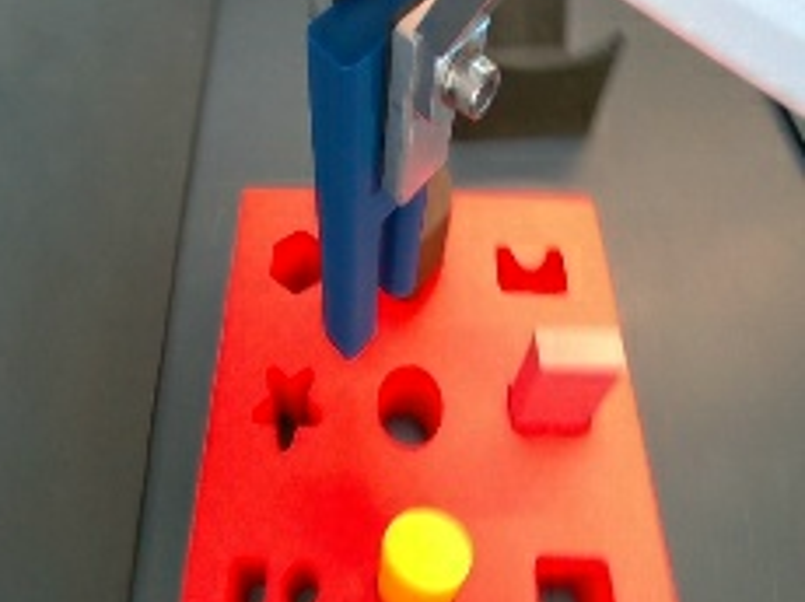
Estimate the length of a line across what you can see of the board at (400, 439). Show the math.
Physical size ≈ 22.9 cm
Edge pixels: (208, 439), (642, 439)
Apparent size = 642 − 208 = 434 px
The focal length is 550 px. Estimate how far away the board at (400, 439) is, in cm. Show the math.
Depth = focal length × physical size ÷ apparent size = 550 × 22.9 ÷ 434 = 29.0 cm
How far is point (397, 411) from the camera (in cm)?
33.2
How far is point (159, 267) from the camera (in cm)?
38.0
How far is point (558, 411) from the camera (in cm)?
27.7
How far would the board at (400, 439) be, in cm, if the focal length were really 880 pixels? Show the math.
Depth = focal length × physical size ÷ apparent size = 880 × 22.9 ÷ 434 = 46.4 cm
